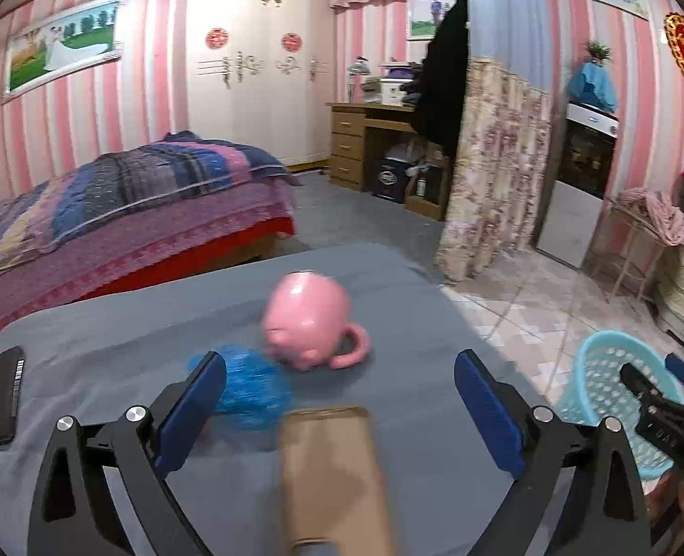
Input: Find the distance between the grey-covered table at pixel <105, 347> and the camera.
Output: 9.6 in
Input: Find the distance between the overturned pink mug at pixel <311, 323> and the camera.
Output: 9.7 in
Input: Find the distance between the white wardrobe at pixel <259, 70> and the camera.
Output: 80.1 in
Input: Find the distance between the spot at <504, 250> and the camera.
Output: 56.1 in
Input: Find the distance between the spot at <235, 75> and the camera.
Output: 75.4 in
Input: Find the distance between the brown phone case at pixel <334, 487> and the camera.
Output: 6.8 in
